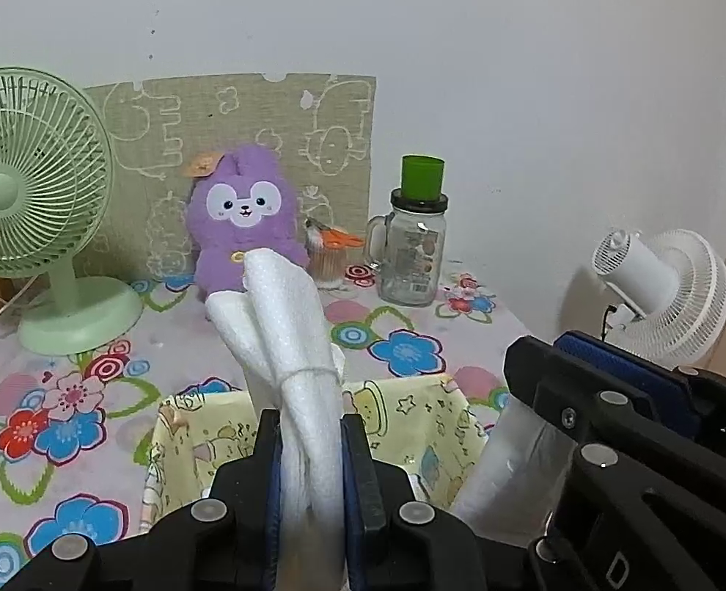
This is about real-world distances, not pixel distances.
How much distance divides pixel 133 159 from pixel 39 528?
0.476 meters

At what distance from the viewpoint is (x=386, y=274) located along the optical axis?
587mm

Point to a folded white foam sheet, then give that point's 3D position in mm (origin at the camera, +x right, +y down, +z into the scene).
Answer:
(287,338), at (-16, 9, 98)

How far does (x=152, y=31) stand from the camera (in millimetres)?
468

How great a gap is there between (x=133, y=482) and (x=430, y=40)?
654 mm

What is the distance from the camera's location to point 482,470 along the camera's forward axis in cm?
14.5

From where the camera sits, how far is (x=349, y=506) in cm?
8.7

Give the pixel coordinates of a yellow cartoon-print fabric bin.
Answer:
(404, 411)

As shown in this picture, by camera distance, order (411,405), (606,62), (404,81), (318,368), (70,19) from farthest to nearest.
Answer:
(606,62), (404,81), (70,19), (411,405), (318,368)

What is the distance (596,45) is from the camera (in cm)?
64.5

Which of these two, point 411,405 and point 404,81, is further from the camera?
point 404,81

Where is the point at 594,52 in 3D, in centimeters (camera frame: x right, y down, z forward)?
(42.9, -43.1, 65.0)

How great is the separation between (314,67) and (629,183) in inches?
26.32

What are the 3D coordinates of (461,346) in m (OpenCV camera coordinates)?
(0.116, 0.059, 0.520)

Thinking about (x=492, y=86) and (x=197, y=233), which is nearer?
(x=197, y=233)

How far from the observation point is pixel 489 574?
6.5cm

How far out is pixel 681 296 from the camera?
2.163ft

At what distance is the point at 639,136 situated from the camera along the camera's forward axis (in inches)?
29.91

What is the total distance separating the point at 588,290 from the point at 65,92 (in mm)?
967
